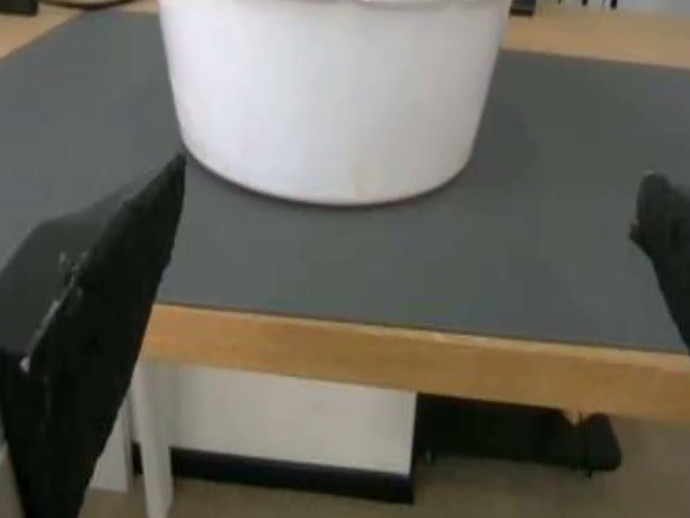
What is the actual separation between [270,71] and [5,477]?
0.230 metres

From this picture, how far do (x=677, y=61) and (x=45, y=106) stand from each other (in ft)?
1.964

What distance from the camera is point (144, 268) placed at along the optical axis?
0.368 ft

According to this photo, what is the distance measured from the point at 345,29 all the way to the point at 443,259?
0.099 meters

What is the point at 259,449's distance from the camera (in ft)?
3.867

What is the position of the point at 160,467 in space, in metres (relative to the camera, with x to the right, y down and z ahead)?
(-0.339, 0.286, 1.129)

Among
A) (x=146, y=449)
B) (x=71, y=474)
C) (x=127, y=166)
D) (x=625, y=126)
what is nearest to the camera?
(x=71, y=474)

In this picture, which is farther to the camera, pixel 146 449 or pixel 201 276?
pixel 146 449

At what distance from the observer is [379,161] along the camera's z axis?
0.320 m

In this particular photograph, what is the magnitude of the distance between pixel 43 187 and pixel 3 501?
0.280 meters

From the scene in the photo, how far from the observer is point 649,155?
1.357 ft

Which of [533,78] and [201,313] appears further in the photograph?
[533,78]

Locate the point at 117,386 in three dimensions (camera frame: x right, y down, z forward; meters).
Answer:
(-0.039, 0.016, 0.104)

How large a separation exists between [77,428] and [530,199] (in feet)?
1.005

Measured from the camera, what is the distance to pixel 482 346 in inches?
10.43

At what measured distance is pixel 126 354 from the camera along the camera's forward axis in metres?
0.106

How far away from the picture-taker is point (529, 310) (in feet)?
0.909

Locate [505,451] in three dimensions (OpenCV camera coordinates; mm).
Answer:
(340, 302, 1265)

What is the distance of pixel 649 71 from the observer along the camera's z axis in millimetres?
573

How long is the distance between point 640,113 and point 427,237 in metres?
0.266

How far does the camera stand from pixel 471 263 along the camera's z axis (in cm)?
30.0

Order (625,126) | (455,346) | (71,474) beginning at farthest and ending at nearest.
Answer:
(625,126) → (455,346) → (71,474)

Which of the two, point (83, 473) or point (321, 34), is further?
point (321, 34)
